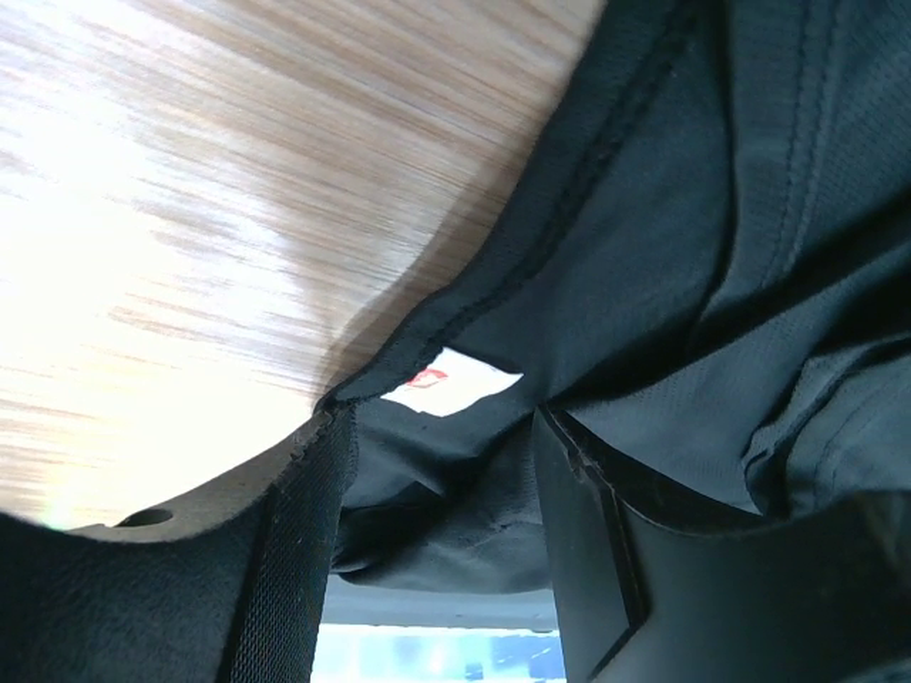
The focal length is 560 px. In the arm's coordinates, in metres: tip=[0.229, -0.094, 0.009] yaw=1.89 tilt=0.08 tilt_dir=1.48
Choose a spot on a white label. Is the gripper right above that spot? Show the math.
White label: pixel (457, 380)
Going straight down, the gripper lands at: (444, 413)
Offset right in the picture ≈ 0.002 m
Offset up in the picture ≈ 0.019 m
Picture right, in the arm's axes = (cos(yaw), sin(yaw)) = (cos(1.89), sin(1.89)) = (-0.314, 0.949)
Picture up, in the arm's axes = (-sin(yaw), cos(yaw)) = (-0.949, -0.314)
Move = offset right × picture right + offset up × picture up = 0.002 × (-0.314, 0.949) + 0.019 × (-0.949, -0.314) = (-0.019, -0.004) m
Target = tip + move = (0.229, -0.094) + (-0.019, -0.004) = (0.210, -0.098) m
Distance to move = √((-0.019)² + (-0.004)²) = 0.019 m
Lined up (within 0.02 m)? 0.019 < 0.02, so yes
